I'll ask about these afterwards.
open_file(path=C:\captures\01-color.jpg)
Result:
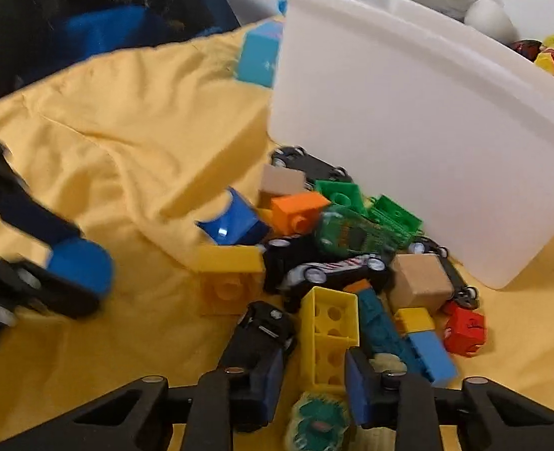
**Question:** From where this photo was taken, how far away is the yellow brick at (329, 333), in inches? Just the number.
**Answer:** 6.4

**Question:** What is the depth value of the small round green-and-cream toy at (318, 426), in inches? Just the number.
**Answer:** 5.4

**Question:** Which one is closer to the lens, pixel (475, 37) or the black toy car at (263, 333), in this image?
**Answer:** black toy car at (263, 333)

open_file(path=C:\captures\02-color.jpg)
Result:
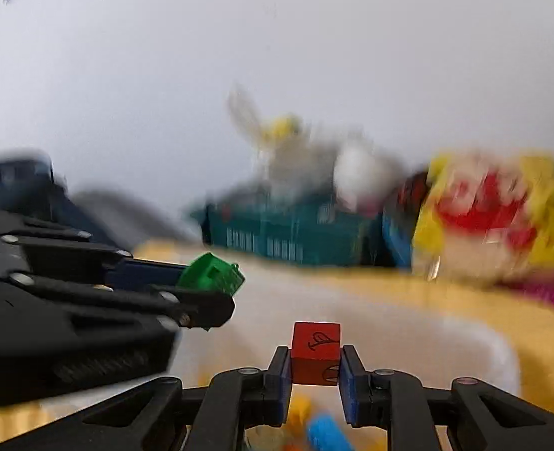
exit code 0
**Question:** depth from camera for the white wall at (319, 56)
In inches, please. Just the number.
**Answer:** 23.4

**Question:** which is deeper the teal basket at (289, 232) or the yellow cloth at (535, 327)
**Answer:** teal basket

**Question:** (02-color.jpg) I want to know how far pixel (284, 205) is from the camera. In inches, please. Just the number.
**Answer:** 22.8

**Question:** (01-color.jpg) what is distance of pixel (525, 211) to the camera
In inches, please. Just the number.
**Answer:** 7.6

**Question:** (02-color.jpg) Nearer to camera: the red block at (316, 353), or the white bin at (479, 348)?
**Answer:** red block

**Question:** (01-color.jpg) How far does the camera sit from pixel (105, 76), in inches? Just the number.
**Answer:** 13.6

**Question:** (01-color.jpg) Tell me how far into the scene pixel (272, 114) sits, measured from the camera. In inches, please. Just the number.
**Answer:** 12.0

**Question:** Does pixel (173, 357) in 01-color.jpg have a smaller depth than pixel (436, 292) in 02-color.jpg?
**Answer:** Yes.

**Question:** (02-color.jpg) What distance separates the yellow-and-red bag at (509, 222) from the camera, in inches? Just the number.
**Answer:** 13.0

